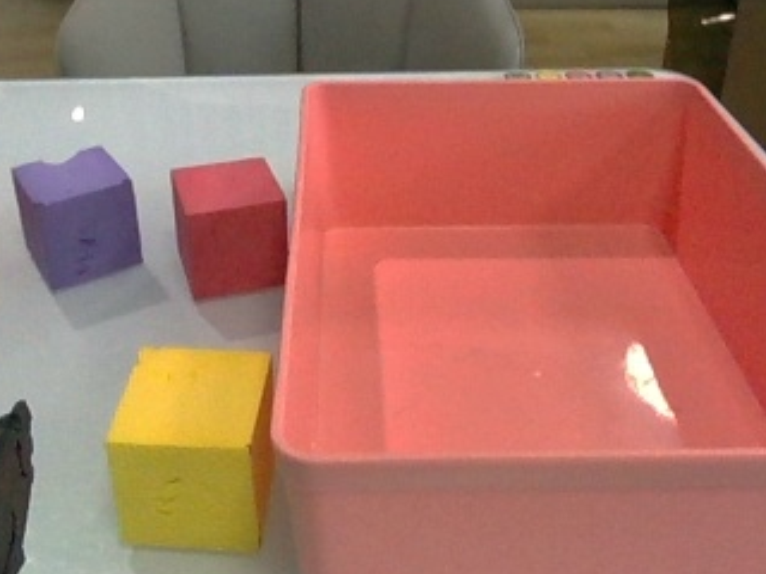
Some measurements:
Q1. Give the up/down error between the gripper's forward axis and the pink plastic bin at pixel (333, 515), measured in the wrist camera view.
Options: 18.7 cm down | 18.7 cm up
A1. 18.7 cm down

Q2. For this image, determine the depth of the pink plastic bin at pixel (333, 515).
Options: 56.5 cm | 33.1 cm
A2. 33.1 cm

